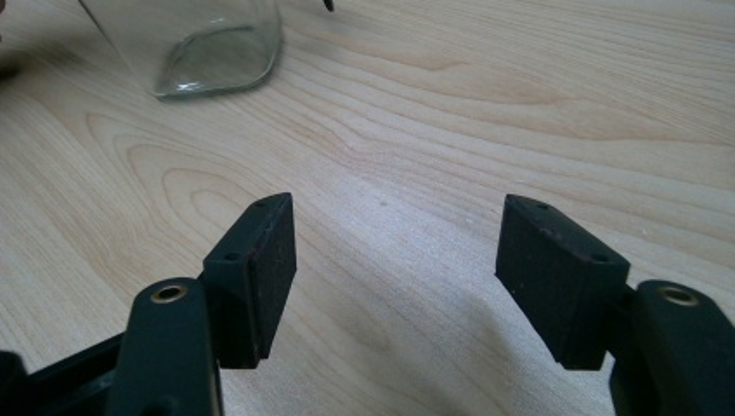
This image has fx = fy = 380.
Pixel (510, 307) has a depth from the camera of 11.6 cm.
Pixel (51, 330) has a depth from the camera of 13.0 cm.
Pixel (113, 170) has a depth from the camera of 17.2 cm.
Pixel (403, 200) has a depth from the camera of 14.3 cm.
Pixel (586, 382) has a depth from the camera of 10.2 cm.
Pixel (262, 65) has a depth from the camera of 20.4 cm.
From where the picture was taken, pixel (99, 378) is about 6.3 cm away.
